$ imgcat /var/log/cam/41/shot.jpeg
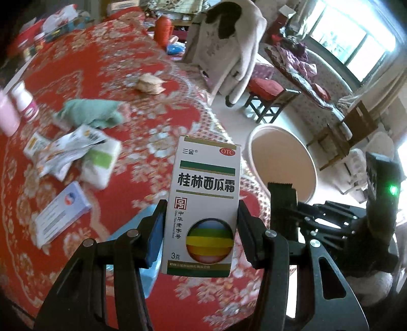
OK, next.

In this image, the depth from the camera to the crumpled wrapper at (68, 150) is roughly 16.6 centimeters.
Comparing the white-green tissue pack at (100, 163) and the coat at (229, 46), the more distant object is the coat.
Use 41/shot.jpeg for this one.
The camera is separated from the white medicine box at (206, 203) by 10.4 centimeters.
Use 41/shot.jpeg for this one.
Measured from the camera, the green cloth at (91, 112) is 20.2 centimeters away.
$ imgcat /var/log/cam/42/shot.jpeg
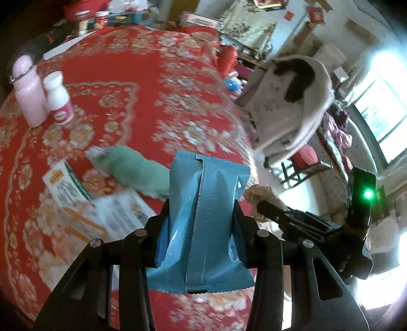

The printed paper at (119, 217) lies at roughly 17.0 centimeters from the camera.
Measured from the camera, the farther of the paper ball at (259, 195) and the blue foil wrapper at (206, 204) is the paper ball.
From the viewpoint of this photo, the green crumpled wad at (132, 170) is 18.7 centimeters away.
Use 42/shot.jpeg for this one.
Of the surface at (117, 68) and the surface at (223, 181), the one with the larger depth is the surface at (117, 68).
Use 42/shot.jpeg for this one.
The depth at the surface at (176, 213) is 9.6 centimeters.
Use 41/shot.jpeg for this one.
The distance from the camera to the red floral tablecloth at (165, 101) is 30.3 centimeters.
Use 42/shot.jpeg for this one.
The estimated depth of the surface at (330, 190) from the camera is 159.2 centimeters.
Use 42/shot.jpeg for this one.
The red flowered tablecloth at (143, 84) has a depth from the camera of 35.1 centimeters.
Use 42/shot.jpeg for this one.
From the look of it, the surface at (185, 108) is 35.3 centimeters from the camera.
